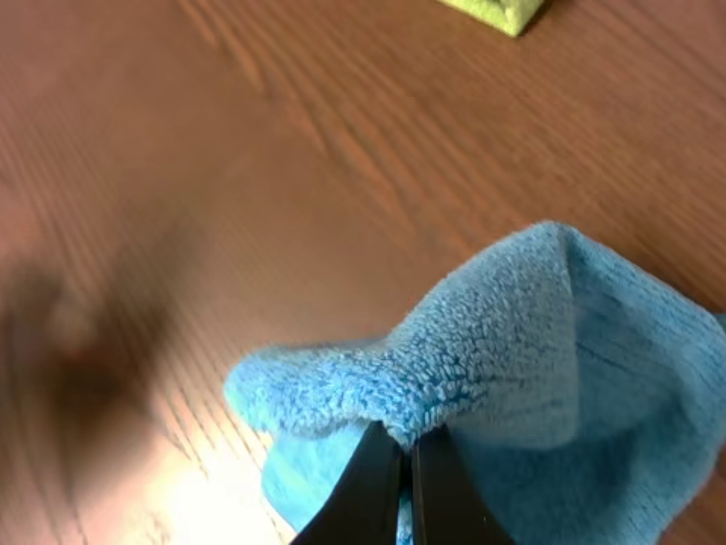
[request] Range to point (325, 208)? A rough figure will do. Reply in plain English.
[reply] The camera depth at point (325, 208) is 316mm.
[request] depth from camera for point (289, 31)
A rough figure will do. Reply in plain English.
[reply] In this image, the depth of point (289, 31) is roughly 369mm.
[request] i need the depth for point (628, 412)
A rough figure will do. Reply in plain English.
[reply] In camera coordinates, point (628, 412) has a depth of 216mm.
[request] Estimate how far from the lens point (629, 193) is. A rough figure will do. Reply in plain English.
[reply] Looking through the camera, point (629, 193) is about 271mm away.
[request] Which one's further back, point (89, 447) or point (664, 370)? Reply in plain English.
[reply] Out of point (89, 447) and point (664, 370), the one further from the camera is point (89, 447).
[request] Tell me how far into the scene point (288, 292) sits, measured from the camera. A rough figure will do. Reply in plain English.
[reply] Judging by eye, point (288, 292) is 304mm from the camera.
